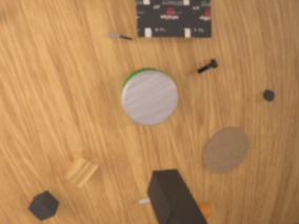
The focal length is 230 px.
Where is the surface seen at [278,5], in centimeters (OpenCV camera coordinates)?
(25.0, -17.8, 34.2)

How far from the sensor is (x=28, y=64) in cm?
31.8

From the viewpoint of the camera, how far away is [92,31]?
0.316 m

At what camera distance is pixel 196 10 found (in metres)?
0.308

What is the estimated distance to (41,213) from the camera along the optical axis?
380 mm

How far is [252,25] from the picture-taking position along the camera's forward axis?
34.7cm

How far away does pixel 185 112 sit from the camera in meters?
0.382

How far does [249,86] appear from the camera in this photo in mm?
384

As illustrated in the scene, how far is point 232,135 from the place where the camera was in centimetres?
40.8

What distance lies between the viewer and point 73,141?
0.375 meters

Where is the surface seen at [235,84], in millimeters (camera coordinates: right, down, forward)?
(152, -44, 378)
